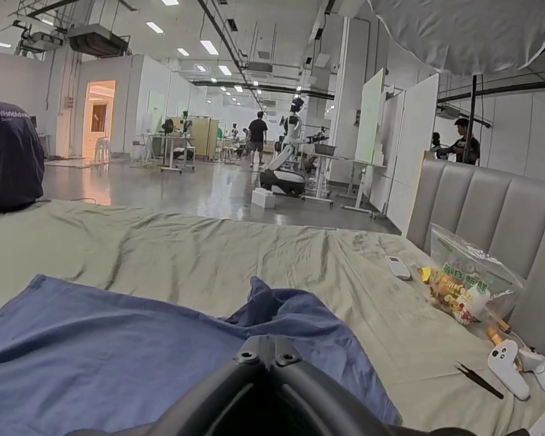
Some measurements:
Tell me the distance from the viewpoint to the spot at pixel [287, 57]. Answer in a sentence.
Along the camera's viewing axis, the spot at pixel [287, 57] is 266.7 in out.
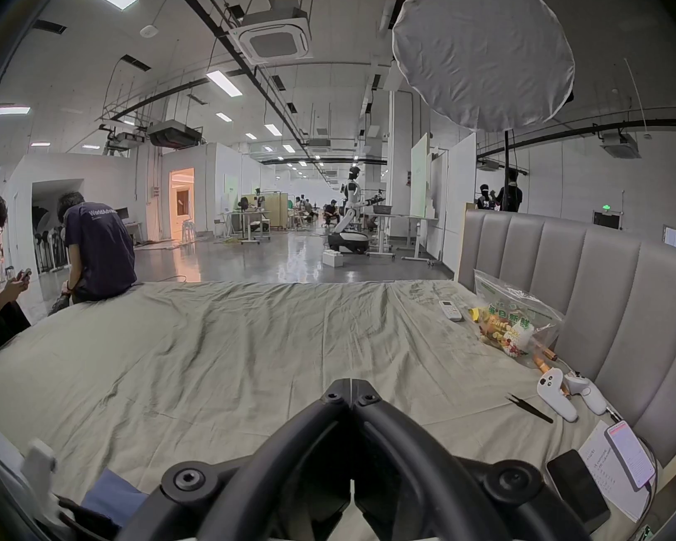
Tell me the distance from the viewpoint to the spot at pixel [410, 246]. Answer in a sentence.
Along the camera's viewing axis, the spot at pixel [410, 246] is 192.0 in out.
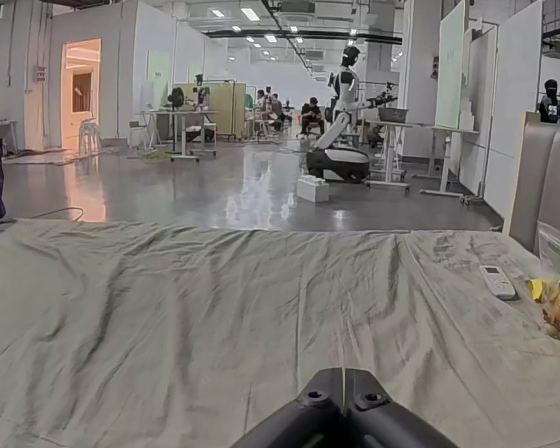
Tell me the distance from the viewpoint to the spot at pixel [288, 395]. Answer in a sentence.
Along the camera's viewing axis, the spot at pixel [288, 395] is 16.9 in out.
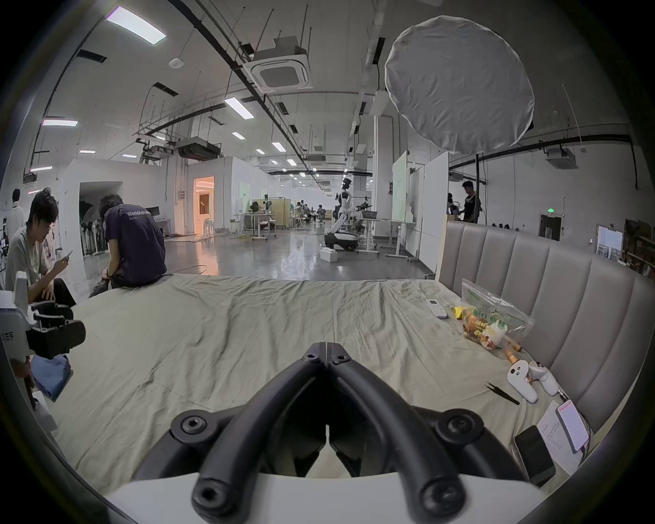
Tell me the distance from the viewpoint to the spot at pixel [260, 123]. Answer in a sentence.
Along the camera's viewing axis, the spot at pixel [260, 123] is 217.2 in out.
